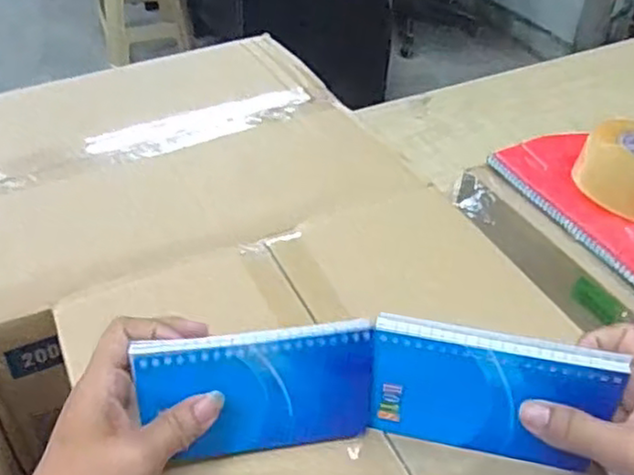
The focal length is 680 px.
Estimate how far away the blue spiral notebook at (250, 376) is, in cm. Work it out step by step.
Edges: (135, 401), (372, 377)
Real size ≈ 13.5 cm
Apparent size = √((372 - 135)² + (401 - 377)²) = 238 px
Distance from the camera = focal length · real size / apparent size = 680 · 13.5 / 238 = 38.6 cm
